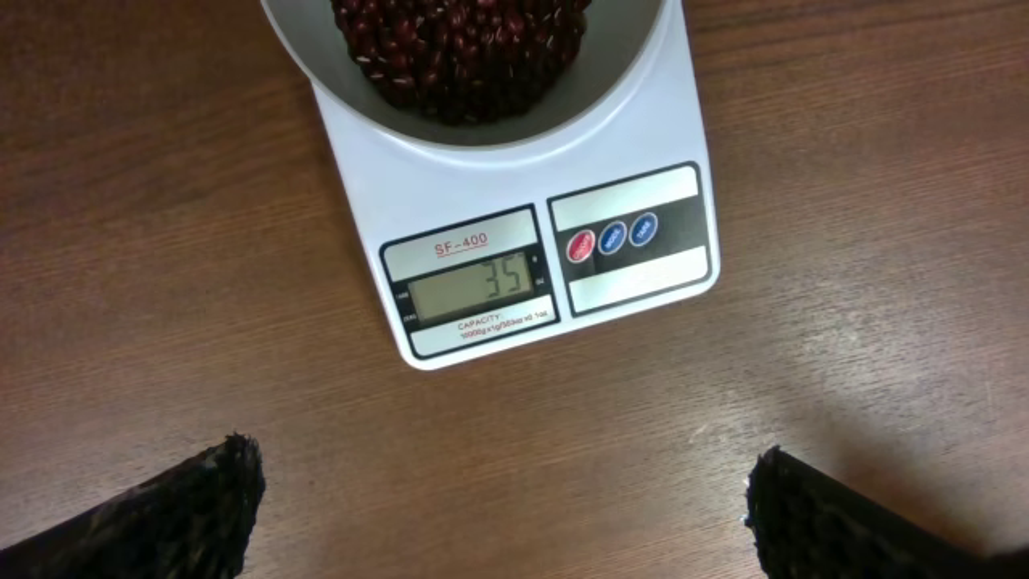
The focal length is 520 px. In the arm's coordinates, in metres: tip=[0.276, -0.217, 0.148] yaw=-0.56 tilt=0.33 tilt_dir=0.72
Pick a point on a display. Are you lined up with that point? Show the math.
Display: at (494, 280)
Going straight down, the gripper lands at: (482, 321)
Error right in the image ~ 0.005 m
Error up in the image ~ 0.018 m
Image right, in the arm's axes = (cos(yaw), sin(yaw)) = (cos(-0.56), sin(-0.56)) = (0.847, -0.531)
Image up, in the arm's axes = (-sin(yaw), cos(yaw)) = (0.531, 0.847)
Move = error right * image right + error up * image up = 0.005 * (0.847, -0.531) + 0.018 * (0.531, 0.847) = (0.014, 0.013) m
Goal = tip + move = (0.276, -0.217) + (0.014, 0.013) = (0.290, -0.204) m
Length of the move = sqrt(0.014**2 + 0.013**2) = 0.019 m
Lined up (within 0.02 m)? 0.019 < 0.02, so yes
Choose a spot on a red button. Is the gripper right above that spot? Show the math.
Red button: at (584, 240)
Going straight down, the gripper lands at: (482, 321)
Error right in the image ~ 0.045 m
Error up in the image ~ 0.036 m
Image right, in the arm's axes = (cos(yaw), sin(yaw)) = (cos(-0.56), sin(-0.56)) = (0.847, -0.531)
Image up, in the arm's axes = (-sin(yaw), cos(yaw)) = (0.531, 0.847)
Move = error right * image right + error up * image up = 0.045 * (0.847, -0.531) + 0.036 * (0.531, 0.847) = (0.057, 0.007) m
Goal = tip + move = (0.276, -0.217) + (0.057, 0.007) = (0.333, -0.210) m
Length of the move = sqrt(0.057**2 + 0.007**2) = 0.057 m
Lined up (within 0.02 m)? 0.057 >= 0.02, so no
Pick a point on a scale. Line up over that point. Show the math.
Scale: at (537, 232)
Going straight down, the gripper lands at: (482, 321)
Error right in the image ~ 0.024 m
Error up in the image ~ 0.040 m
Image right, in the arm's axes = (cos(yaw), sin(yaw)) = (cos(-0.56), sin(-0.56)) = (0.847, -0.531)
Image up, in the arm's axes = (-sin(yaw), cos(yaw)) = (0.531, 0.847)
Move = error right * image right + error up * image up = 0.024 * (0.847, -0.531) + 0.040 * (0.531, 0.847) = (0.042, 0.021) m
Goal = tip + move = (0.276, -0.217) + (0.042, 0.021) = (0.318, -0.196) m
Length of the move = sqrt(0.042**2 + 0.021**2) = 0.047 m
Already lined up (within 0.02 m)? 0.047 >= 0.02, so no
